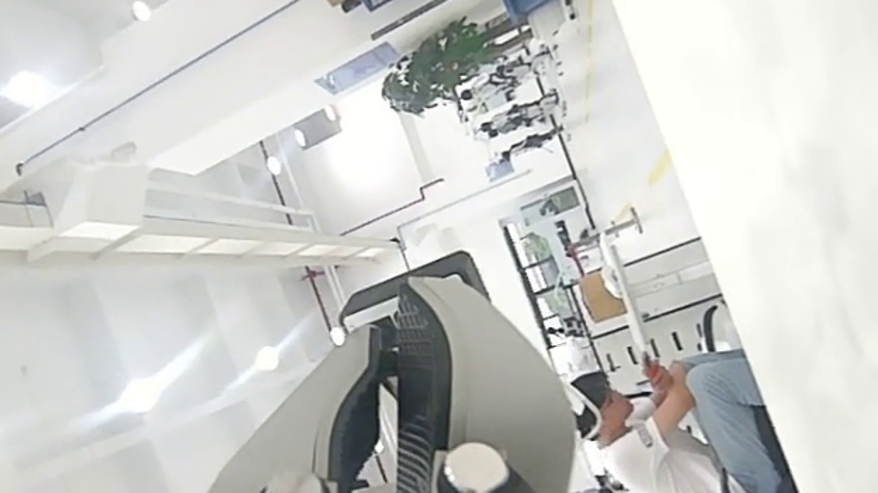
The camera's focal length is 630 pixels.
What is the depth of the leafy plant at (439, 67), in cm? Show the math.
Actual span ≈ 100.4 cm
Edges: (395, 109), (479, 30)
Span in pixels = √((479 - 395)² + (109 - 30)²) = 115 px
Distance = focal length × actual span / span in pixels = 630 × 100.4 / 115 = 550.0 cm
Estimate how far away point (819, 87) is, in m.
0.223
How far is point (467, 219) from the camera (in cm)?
682.4
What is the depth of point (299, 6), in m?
5.166
